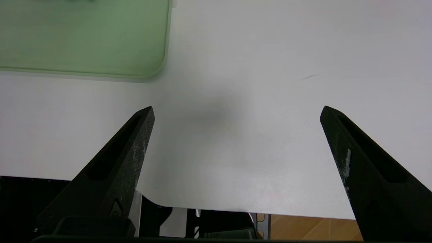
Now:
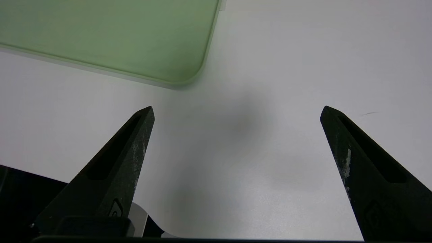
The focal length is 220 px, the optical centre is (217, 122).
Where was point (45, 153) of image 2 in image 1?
[35, 158]
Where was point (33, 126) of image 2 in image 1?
[19, 136]
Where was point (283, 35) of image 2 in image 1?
[230, 22]
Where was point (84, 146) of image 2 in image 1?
[71, 145]
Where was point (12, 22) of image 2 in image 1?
out of view
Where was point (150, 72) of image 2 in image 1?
[119, 71]
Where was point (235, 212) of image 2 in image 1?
[213, 177]
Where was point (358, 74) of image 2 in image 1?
[297, 46]
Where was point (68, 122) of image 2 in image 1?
[51, 126]
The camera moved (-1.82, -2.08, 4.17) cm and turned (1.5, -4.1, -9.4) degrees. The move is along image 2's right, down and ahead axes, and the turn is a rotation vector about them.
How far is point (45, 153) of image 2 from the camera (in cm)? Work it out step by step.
Match in image 1: (35, 158)
Lens distortion: small
Corrected for the turn = (35, 158) rotated by (-1.5, 4.1, 9.4) degrees = (56, 134)
Parallax in y = 134 − 153 = -19 px
Pixels from centre = 134 − 122 = 12 px
Depth = (focal length × move down − pixels from centre × move ahead) / parallax = (220 × (-2.08) − 12 × 4.17) / (-19) = (-457.6 − 50.04) / (-19) = -507.64 / (-19) = 26.7 cm
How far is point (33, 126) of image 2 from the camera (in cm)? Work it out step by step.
Match in image 1: (19, 136)
Lens distortion: small
Corrected for the turn = (19, 136) rotated by (-1.5, 4.1, 9.4) degrees = (46, 111)
Parallax in y = 111 − 126 = -15 px
Pixels from centre = 111 − 122 = -11 px
Depth = (focal length × move down − pixels from centre × move ahead) / parallax = (220 × (-2.08) − (-11) × 4.17) / (-15) = (-457.6 − (-45.87)) / (-15) = -411.73 / (-15) = 27.4 cm
